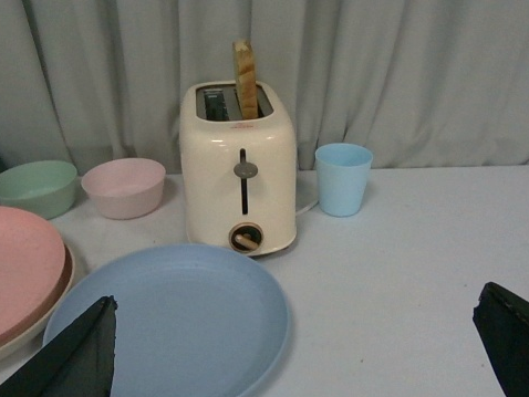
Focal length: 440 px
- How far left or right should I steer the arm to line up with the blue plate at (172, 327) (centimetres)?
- Left: 7.9 cm
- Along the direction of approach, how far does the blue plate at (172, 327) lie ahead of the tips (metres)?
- ~0.240 m
